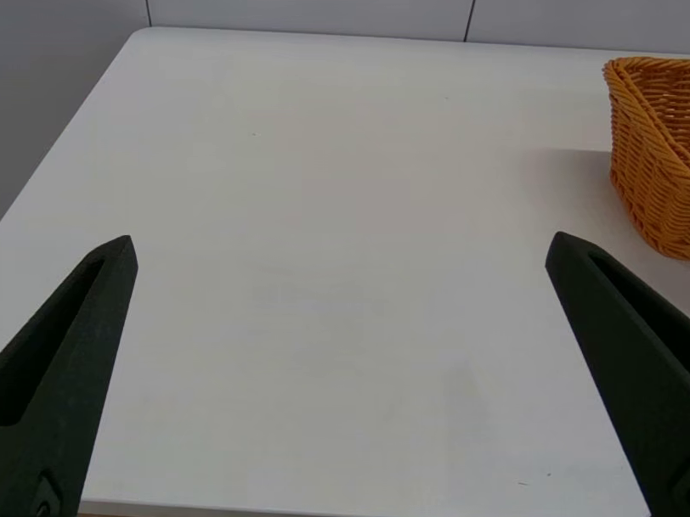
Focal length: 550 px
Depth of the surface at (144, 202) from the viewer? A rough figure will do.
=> The distance between the lens and the surface at (144, 202) is 420 mm.
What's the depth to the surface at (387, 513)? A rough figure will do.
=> The camera is separated from the surface at (387, 513) by 265 mm.
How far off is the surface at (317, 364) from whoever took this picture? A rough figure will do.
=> The camera is separated from the surface at (317, 364) by 324 mm.
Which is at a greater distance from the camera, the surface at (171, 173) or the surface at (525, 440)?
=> Of the surface at (171, 173) and the surface at (525, 440), the one farther from the camera is the surface at (171, 173).
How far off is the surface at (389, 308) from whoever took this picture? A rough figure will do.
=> The camera sees the surface at (389, 308) at a depth of 364 mm.
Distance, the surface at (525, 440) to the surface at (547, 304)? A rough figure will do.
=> Going straight from the surface at (525, 440) to the surface at (547, 304) covers 111 mm.
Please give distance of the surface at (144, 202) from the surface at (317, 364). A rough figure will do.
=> The 3D distance between the surface at (144, 202) and the surface at (317, 364) comes to 201 mm.
